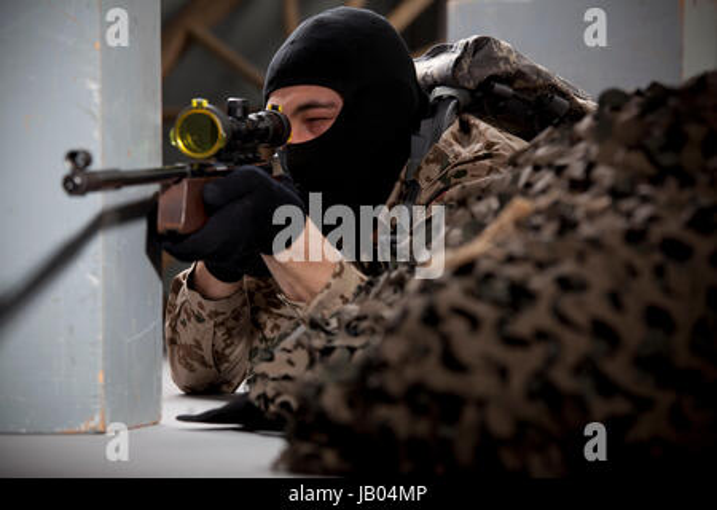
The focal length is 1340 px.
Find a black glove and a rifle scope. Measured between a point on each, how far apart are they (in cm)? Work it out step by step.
Black glove: pixel (236, 223), depth ~ 156.3 cm
Rifle scope: pixel (227, 128), depth ~ 155.1 cm
Gap in the image plane ~ 11.1 cm
Depth gap = 156.3 - 155.1 = 1.2 cm
Total distance = sqrt(gap in the image plane**2 + depth gap**2) = sqrt(11.1**2 + 1.2**2) = 11.2 cm
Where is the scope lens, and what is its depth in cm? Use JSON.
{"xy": [198, 134], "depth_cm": 154.7}
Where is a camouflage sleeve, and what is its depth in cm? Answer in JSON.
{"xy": [207, 338], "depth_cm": 194.5}
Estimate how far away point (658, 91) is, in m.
1.39
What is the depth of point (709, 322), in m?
1.23
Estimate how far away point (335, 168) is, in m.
1.90
